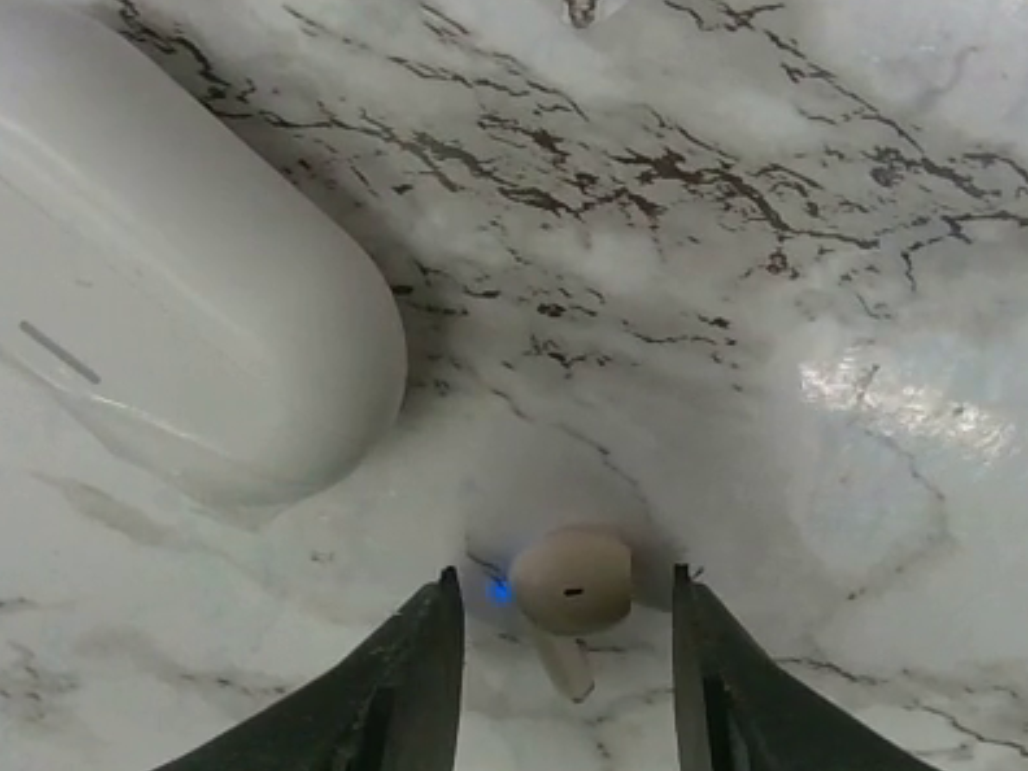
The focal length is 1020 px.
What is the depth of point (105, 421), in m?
0.12
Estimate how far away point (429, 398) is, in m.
0.14
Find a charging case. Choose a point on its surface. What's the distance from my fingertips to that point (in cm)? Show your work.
Where the fingertips would meet: at (564, 602), depth ~ 14.9 cm
Charging case: at (37, 177), depth ~ 10.5 cm
Ahead = object depth - fingertip depth = 10.5 - 14.9 = -4.4 cm
Right of the fingertips ~ -5.3 cm
Down from the fingertips ~ -5.0 cm
Total distance = sqrt(ahead**2 + right**2 + down**2) = sqrt((-4.4)**2 + (-5.3)**2 + (-5.0)**2) = 8.5 cm
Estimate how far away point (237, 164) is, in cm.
11.2
